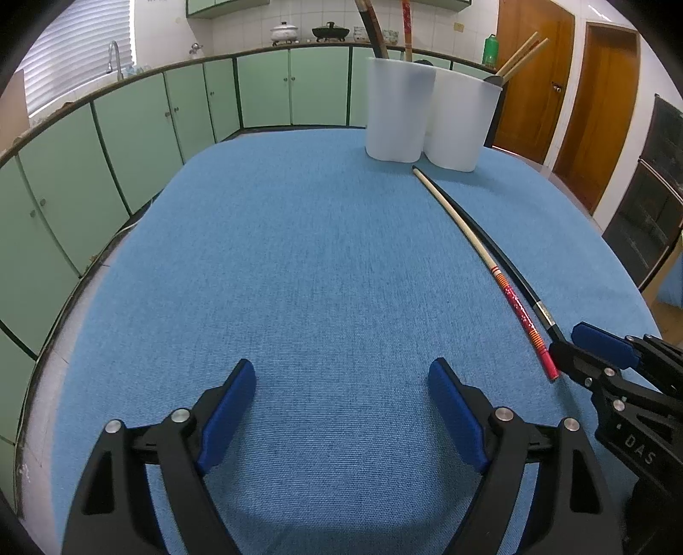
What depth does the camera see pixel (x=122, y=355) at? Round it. Around 11 centimetres.
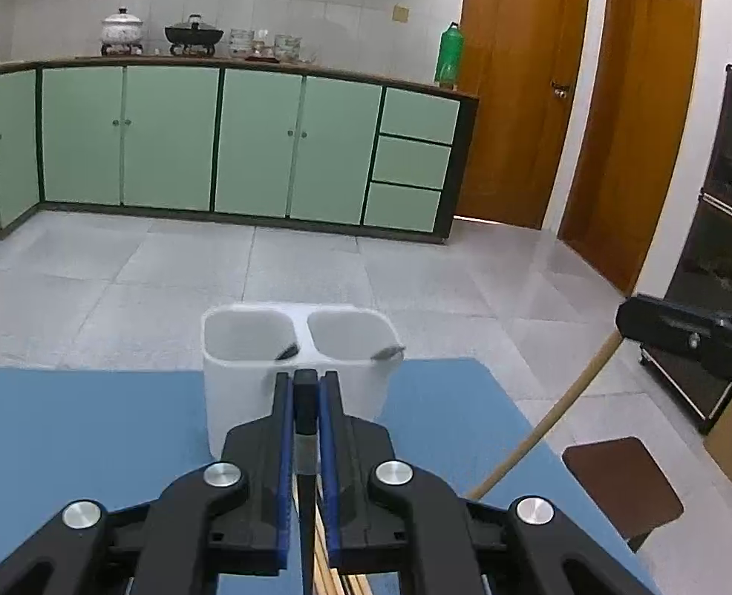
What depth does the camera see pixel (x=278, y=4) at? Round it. Around 205 centimetres.
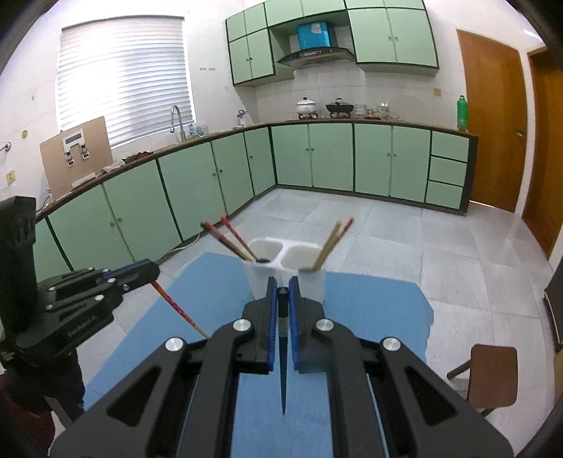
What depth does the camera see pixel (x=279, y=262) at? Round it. Around 36 centimetres.
